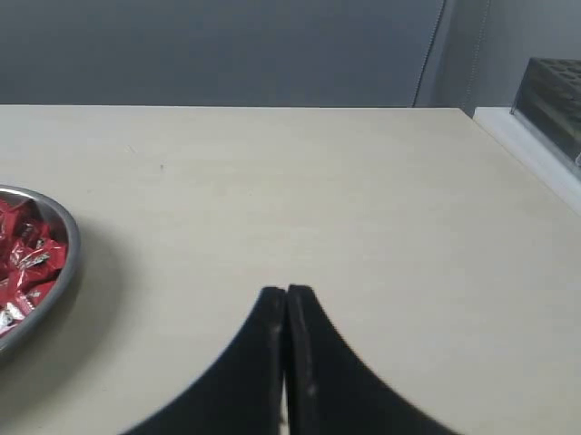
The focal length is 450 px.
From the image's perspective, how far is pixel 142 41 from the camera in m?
0.857

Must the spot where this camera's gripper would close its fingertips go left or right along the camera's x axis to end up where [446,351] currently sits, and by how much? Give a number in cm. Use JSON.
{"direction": "right", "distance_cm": 11.5}

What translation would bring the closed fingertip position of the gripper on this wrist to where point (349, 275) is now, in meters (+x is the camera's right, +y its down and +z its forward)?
(0.053, 0.035, 0.267)

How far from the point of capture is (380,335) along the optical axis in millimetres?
336

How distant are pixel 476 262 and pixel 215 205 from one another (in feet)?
0.844

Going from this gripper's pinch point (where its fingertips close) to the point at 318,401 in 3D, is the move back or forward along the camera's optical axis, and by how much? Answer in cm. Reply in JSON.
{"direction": "back", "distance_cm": 5.3}

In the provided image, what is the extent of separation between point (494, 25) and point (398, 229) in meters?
0.621

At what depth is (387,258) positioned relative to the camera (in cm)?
40.8

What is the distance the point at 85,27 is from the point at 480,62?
0.762m

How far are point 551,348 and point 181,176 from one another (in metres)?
0.384

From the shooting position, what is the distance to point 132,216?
0.438m

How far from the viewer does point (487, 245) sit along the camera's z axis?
1.416ft

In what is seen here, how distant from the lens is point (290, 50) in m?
0.912

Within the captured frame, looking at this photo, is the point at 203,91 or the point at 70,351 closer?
the point at 70,351

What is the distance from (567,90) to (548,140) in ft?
0.218

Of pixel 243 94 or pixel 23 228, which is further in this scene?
pixel 243 94

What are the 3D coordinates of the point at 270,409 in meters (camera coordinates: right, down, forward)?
(-0.003, 0.030, 0.065)

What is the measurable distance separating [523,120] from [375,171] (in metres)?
0.256

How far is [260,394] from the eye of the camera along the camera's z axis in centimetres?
6.9

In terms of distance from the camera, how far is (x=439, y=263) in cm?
40.7

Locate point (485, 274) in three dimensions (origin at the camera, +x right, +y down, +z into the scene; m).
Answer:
(0.173, 0.067, 0.398)

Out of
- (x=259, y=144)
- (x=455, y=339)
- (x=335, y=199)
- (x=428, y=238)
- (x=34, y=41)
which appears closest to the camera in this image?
(x=455, y=339)

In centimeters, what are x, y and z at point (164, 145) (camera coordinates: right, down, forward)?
(-15.6, -6.7, 56.1)

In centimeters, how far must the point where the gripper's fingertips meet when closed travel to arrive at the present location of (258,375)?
4.6

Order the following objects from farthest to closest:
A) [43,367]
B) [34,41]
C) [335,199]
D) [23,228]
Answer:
[34,41] → [335,199] → [23,228] → [43,367]

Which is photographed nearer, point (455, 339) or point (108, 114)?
point (455, 339)

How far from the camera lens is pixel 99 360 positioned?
0.306 m
